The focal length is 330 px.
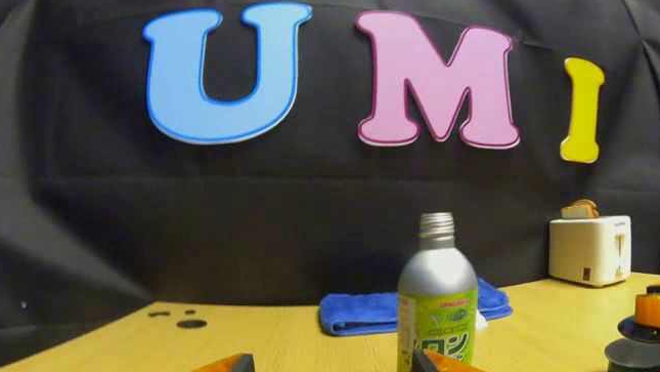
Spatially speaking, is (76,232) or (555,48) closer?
(76,232)

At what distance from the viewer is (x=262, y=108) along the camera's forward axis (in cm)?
54.7

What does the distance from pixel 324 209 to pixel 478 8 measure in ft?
2.05

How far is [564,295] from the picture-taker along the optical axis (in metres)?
0.50

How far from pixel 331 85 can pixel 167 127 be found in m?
0.31

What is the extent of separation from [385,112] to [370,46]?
0.15m

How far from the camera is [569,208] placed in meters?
0.64

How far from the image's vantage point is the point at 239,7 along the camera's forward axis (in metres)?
0.54

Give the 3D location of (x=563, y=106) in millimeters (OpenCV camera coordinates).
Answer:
(564, -231, 626)

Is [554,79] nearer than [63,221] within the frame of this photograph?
No

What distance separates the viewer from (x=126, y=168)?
1.718 feet

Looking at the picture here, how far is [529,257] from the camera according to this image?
64.4 centimetres

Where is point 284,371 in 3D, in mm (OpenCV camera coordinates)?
(-53, 245, 323)

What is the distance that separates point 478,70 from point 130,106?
0.69m

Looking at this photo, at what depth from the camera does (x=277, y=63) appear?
21.47 inches

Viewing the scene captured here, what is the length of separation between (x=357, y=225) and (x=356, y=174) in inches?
4.17

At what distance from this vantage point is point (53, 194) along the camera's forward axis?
0.49 metres

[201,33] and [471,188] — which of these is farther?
[471,188]

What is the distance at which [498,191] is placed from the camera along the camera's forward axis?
62.1 cm

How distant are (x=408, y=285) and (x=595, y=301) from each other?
1.622 ft

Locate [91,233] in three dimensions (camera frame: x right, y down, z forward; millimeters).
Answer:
(-469, 96, 513)
